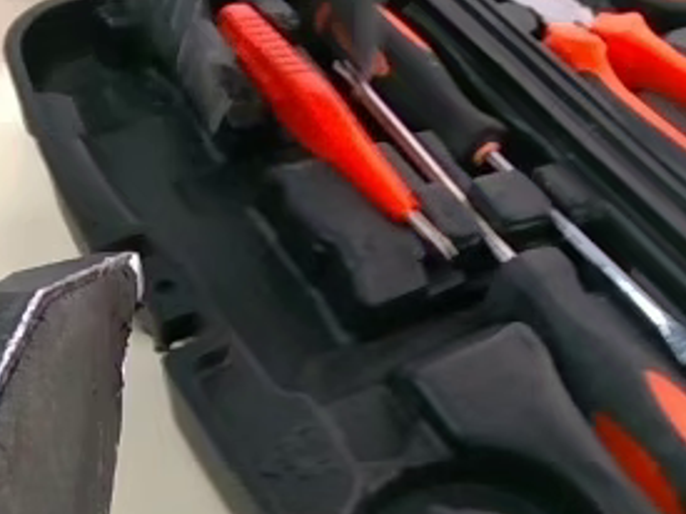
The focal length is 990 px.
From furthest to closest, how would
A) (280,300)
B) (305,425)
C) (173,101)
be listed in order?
(173,101)
(280,300)
(305,425)

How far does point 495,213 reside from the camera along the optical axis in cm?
26.7

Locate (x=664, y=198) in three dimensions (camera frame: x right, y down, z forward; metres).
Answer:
(0.091, -0.017, 0.275)

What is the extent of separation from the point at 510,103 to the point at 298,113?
0.227 ft

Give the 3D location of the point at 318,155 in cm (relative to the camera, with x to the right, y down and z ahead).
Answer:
(-0.7, -2.9, 27.9)

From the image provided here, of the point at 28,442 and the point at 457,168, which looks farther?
the point at 457,168

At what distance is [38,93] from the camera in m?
0.29

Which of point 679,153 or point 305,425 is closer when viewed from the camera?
point 305,425

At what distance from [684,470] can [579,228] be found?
80 millimetres

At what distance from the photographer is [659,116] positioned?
0.31 m

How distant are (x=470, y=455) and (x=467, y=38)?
0.505 ft

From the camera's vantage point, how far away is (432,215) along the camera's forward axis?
0.26m

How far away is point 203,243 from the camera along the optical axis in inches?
10.38

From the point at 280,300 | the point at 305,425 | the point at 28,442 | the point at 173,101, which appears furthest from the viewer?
the point at 173,101

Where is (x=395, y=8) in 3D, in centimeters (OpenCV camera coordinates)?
(1.8, -8.5, 33.8)

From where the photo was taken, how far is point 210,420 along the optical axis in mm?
209

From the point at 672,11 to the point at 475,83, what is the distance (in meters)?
0.10

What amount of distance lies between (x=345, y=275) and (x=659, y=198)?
0.10m

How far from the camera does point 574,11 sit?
0.34 m

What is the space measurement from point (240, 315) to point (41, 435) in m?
0.17

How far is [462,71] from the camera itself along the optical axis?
1.039ft

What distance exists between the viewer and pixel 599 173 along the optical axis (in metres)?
0.28

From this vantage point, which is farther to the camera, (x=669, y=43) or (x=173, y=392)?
(x=669, y=43)
